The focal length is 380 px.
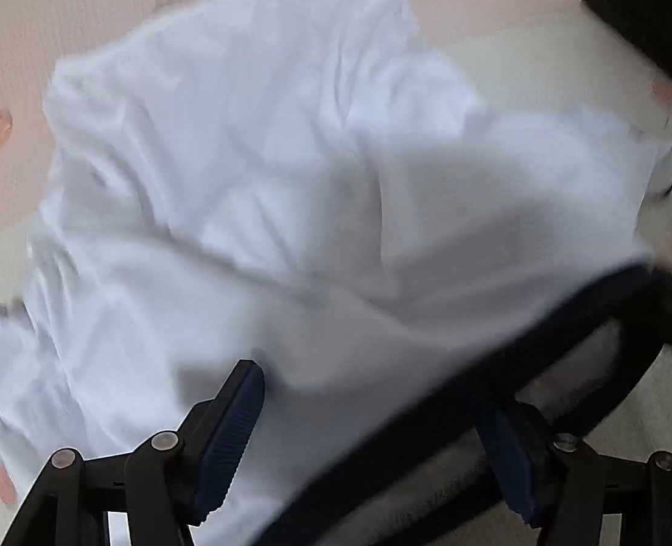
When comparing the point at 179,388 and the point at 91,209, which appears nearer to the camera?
the point at 179,388

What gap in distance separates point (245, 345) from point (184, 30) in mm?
307

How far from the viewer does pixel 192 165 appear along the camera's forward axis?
0.204 m

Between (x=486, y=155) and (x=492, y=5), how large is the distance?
0.253 meters

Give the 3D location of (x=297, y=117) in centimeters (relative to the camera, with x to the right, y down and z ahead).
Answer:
(-2.4, -9.3, 21.2)

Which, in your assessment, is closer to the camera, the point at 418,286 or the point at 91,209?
the point at 418,286

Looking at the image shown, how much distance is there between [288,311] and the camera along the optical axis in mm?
138

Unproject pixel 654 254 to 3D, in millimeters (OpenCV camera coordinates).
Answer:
(184, -10, 159)

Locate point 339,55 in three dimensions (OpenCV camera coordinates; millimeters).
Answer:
(0, -156, 238)

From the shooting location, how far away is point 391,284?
5.84 inches

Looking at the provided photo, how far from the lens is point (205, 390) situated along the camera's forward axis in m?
0.131

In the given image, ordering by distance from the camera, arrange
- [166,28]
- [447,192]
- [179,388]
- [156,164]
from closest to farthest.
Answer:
[179,388]
[447,192]
[156,164]
[166,28]

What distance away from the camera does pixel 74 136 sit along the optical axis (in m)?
0.232

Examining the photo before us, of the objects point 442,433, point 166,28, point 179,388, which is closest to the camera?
point 442,433

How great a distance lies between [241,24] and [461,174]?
253mm

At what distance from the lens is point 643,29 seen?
0.734 ft

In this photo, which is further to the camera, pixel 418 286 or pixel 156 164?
pixel 156 164

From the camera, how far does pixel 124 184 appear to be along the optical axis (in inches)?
7.94

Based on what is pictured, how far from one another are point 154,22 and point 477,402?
404 millimetres

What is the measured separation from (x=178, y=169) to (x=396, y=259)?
14.2 cm

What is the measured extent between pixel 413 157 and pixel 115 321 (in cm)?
16.5

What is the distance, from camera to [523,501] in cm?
6.0

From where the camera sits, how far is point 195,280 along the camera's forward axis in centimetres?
14.8
